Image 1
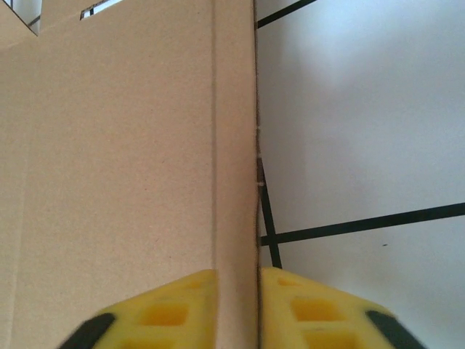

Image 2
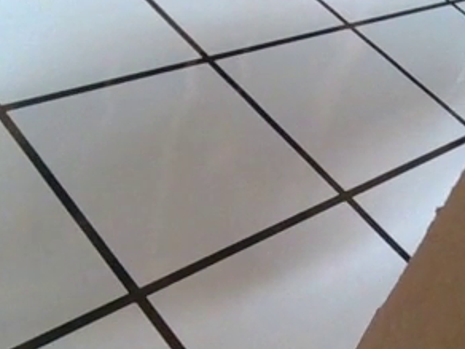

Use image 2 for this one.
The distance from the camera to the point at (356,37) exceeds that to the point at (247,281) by 13.7cm.
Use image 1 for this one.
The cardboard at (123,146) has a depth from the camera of 16.9cm.
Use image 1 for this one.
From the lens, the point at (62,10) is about 21.4cm away.
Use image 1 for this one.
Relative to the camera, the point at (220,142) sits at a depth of 13.9cm.
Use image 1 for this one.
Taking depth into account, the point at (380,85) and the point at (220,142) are 7.2cm apart.
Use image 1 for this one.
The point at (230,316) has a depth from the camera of 12.4cm.
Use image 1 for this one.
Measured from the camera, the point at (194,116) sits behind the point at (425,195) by 4.9cm.
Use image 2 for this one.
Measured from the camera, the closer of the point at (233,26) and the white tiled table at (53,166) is the white tiled table at (53,166).
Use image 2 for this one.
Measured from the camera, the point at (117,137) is 26.2cm away.
